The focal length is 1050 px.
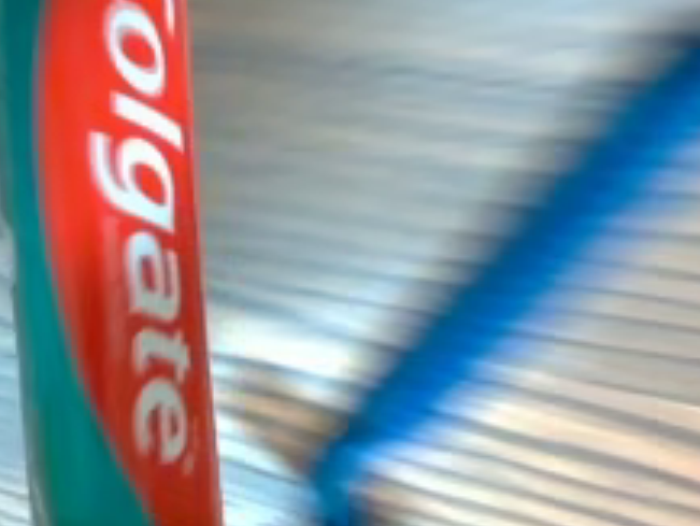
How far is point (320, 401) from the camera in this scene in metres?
0.184

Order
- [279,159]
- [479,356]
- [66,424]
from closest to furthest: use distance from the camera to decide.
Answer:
[66,424] < [279,159] < [479,356]

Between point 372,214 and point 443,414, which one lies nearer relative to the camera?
point 372,214

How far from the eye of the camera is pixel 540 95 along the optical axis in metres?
0.158

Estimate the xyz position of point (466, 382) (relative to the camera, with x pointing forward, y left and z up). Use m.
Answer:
(0.184, -0.018, -0.020)

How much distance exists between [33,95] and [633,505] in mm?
154

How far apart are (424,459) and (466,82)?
0.071 metres

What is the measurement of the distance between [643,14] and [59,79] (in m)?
0.100

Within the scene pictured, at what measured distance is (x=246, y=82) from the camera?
0.153 meters

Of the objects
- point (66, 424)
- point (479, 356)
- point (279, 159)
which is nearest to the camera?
point (66, 424)

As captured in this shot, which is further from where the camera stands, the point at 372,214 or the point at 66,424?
the point at 372,214

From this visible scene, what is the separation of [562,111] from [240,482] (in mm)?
87

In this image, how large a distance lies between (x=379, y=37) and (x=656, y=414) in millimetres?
83

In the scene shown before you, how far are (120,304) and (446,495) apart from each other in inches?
5.13

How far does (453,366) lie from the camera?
182 mm

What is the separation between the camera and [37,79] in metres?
0.077

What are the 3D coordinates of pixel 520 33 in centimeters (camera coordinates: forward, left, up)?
(15.3, -2.3, 3.2)

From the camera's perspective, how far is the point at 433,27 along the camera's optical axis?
5.96 inches

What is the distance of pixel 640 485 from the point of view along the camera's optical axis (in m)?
0.198

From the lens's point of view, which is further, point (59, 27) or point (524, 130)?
point (524, 130)

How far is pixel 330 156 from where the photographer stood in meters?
0.160

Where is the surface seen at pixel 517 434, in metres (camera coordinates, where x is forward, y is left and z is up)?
(0.191, -0.028, -0.029)

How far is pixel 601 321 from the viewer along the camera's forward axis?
180mm
